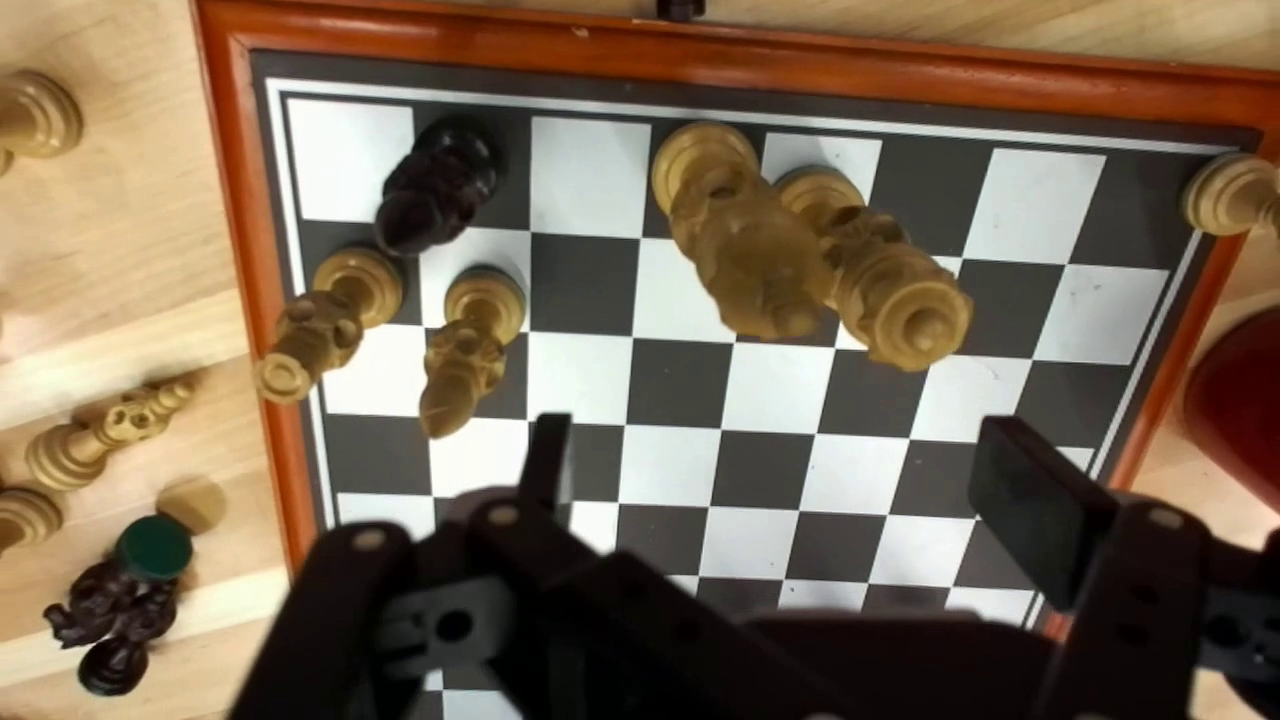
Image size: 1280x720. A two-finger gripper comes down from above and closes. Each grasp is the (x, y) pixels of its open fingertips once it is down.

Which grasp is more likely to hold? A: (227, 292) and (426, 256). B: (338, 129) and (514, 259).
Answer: B

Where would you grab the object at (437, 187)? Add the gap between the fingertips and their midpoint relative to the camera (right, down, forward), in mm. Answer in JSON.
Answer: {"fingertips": [[354, 119], [494, 285]], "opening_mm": 56, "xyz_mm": [-58, -42, 200]}

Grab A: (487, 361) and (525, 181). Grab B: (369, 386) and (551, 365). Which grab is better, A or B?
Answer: B

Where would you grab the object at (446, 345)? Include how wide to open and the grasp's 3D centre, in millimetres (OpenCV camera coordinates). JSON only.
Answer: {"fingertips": [[396, 334], [529, 389]], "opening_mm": 43, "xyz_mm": [-54, 1, 225]}

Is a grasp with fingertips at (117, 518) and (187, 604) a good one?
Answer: No

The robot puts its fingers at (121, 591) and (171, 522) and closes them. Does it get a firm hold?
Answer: Yes

